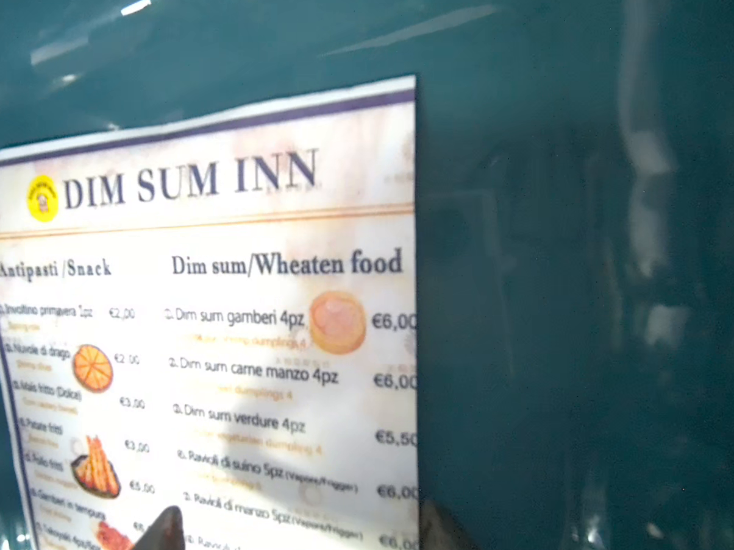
How far does the point at column 650, row 486 lie from the point of view of this shot? Tell me briefly.
Answer:
I'd say 89 mm.
How far does the point at column 153, row 460 lie from the point of view of this shot? Tell me briefly.
Answer:
I'd say 107 mm.
How far does the point at column 38, row 144 lie from the point of view of this shot? Tell me briefly.
Answer:
I'd say 98 mm.
